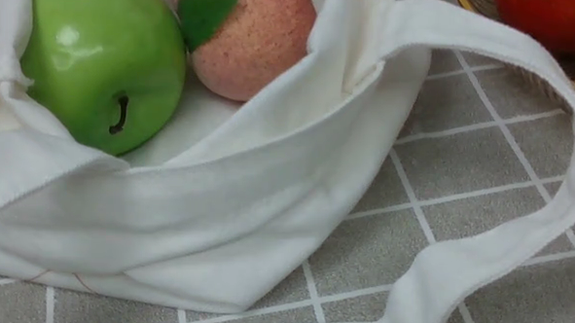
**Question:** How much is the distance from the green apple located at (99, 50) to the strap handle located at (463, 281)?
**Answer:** 0.159 metres

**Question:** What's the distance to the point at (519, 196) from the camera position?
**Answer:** 0.347 metres

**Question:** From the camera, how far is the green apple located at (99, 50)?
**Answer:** 0.332 metres

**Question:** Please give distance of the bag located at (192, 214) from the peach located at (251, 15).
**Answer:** 0.101 metres

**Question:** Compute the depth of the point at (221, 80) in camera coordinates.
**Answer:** 0.375 metres

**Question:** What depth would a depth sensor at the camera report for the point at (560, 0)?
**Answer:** 0.371 metres

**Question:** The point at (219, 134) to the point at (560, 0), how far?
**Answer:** 0.170 metres

